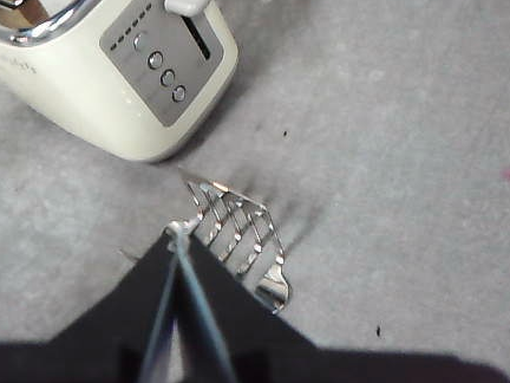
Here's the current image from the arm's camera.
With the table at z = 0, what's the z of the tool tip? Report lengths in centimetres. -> 24.5
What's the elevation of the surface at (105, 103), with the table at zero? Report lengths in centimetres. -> 10.6
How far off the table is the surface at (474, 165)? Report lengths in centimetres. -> 0.0
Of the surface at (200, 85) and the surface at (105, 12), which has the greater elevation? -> surface at (105, 12)
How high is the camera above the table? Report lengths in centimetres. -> 36.1
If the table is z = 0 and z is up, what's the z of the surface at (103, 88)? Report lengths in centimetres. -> 12.0
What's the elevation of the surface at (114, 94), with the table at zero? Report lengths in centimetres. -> 11.0
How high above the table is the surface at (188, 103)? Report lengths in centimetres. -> 5.1
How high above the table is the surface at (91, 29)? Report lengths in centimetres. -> 16.3
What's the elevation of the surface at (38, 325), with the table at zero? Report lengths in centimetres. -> 0.0
